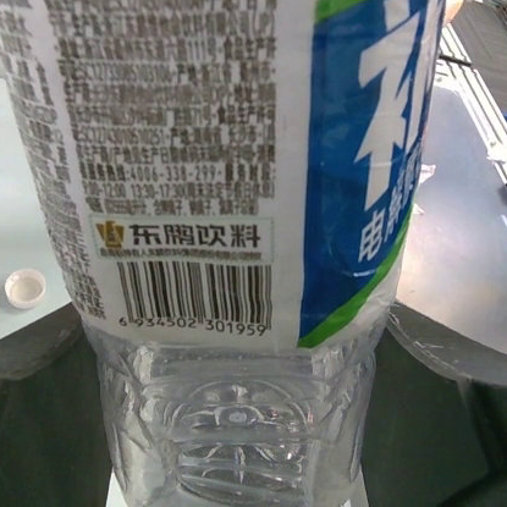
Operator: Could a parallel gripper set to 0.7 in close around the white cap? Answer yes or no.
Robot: No.
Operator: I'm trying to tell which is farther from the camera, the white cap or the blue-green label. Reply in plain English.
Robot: The white cap is the farther one.
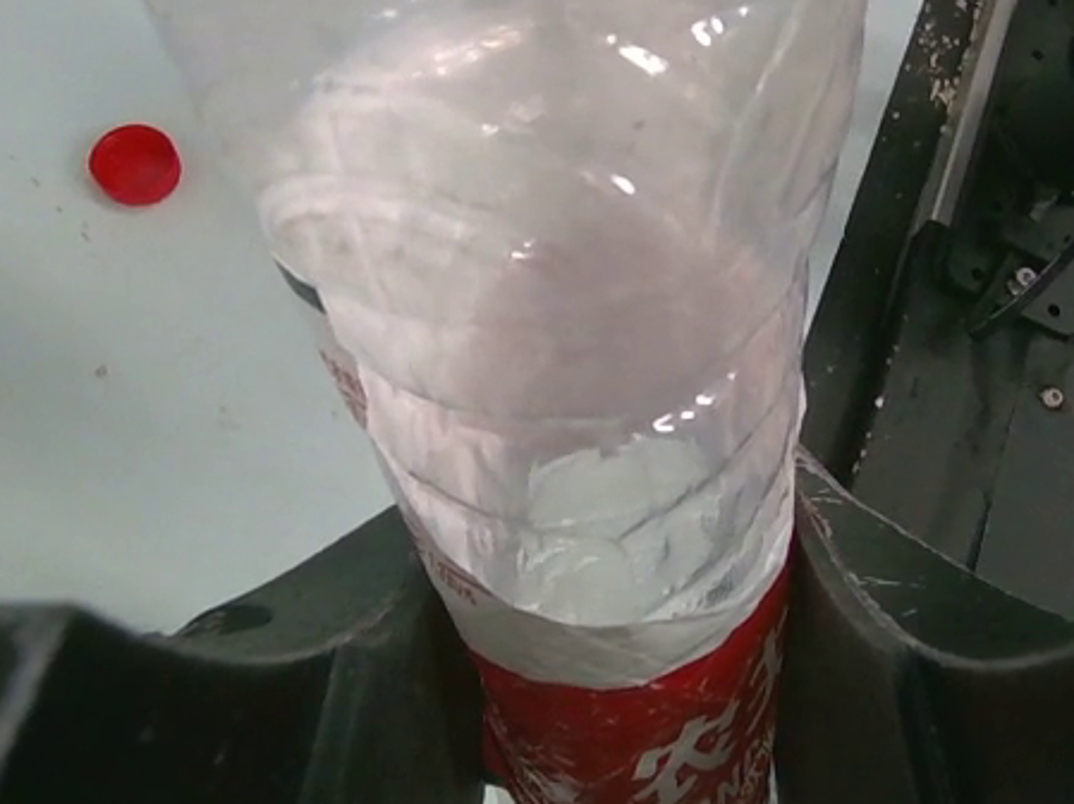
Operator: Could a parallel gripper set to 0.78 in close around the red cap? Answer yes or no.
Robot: No.
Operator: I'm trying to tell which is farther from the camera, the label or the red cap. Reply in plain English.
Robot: The red cap is the farther one.
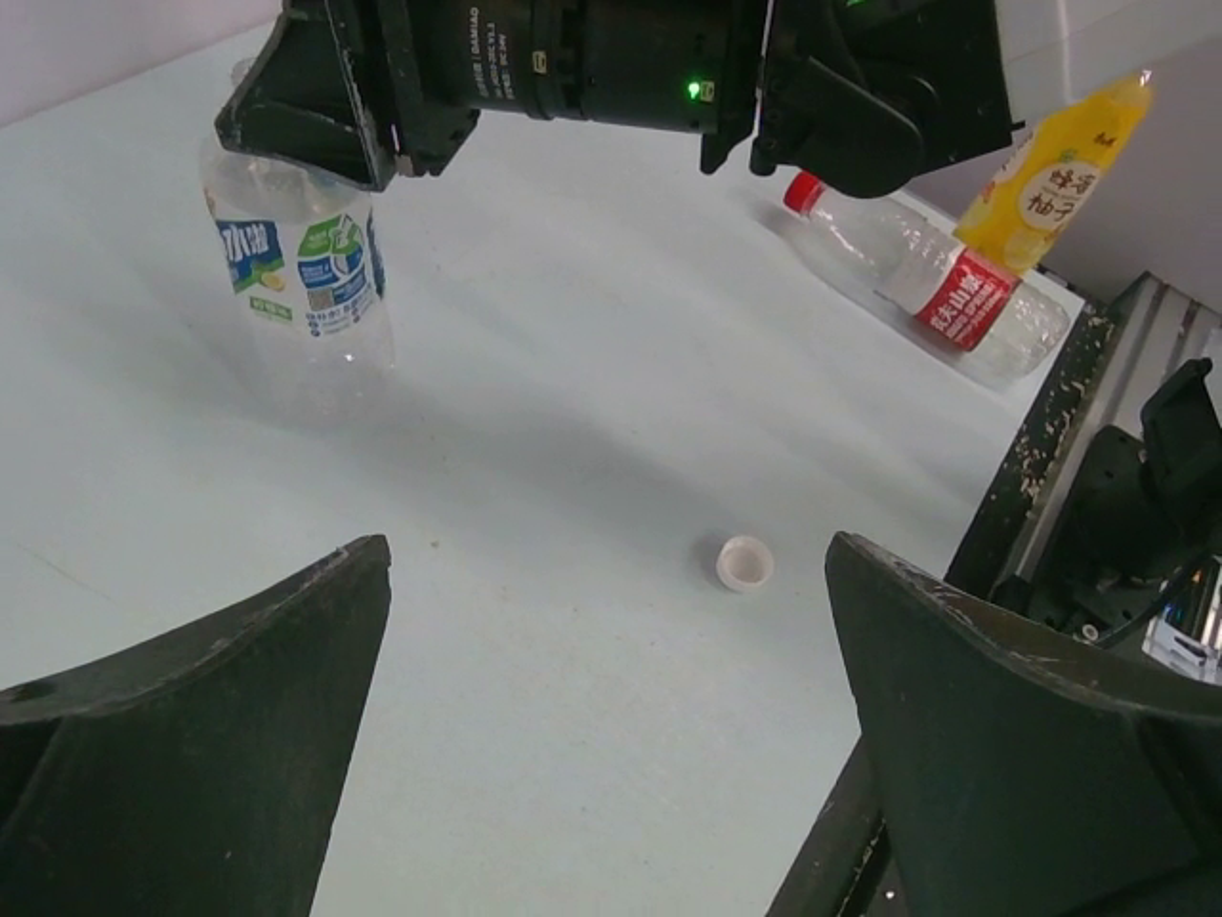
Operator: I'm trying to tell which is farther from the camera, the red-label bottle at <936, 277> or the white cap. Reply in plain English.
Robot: The red-label bottle is the farther one.
